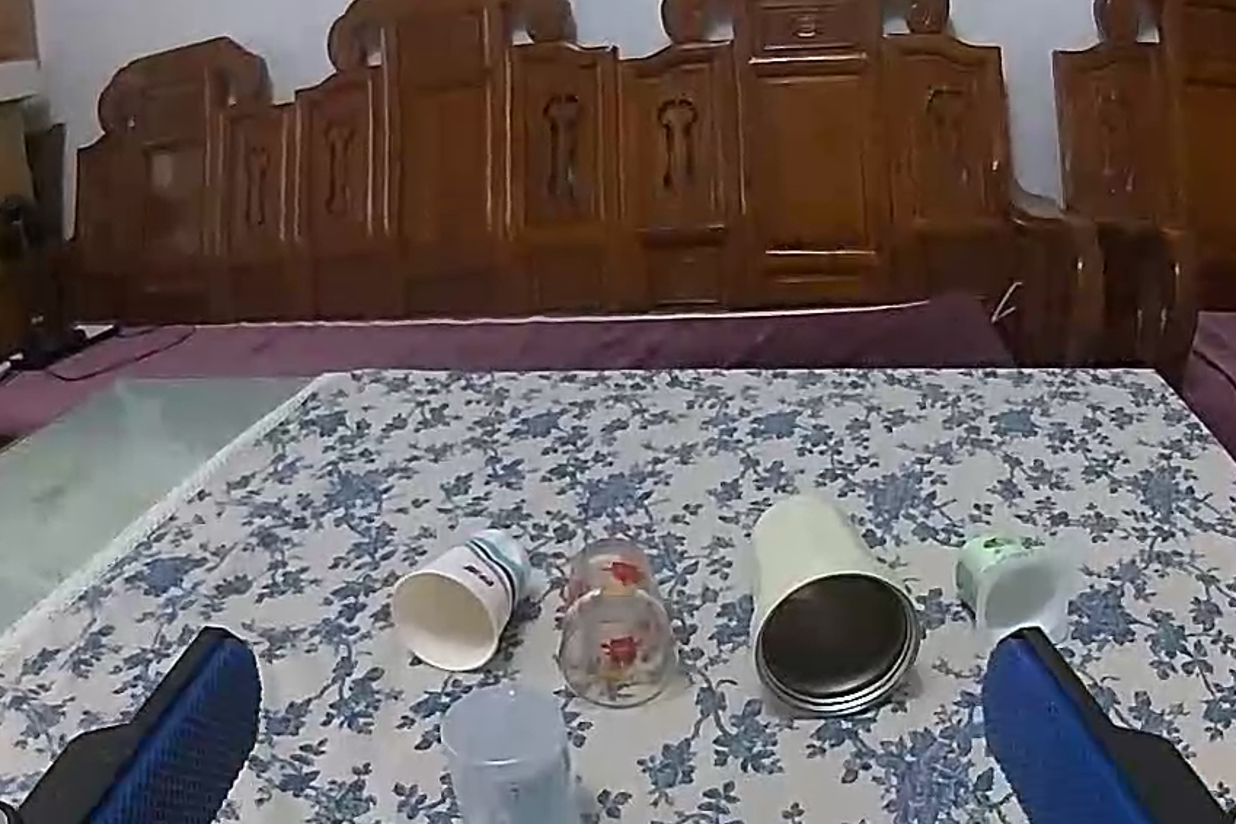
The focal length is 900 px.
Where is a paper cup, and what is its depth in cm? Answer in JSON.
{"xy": [452, 607], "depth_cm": 52.6}
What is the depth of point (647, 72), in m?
1.592
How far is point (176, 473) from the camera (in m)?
0.843
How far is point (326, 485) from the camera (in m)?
0.784
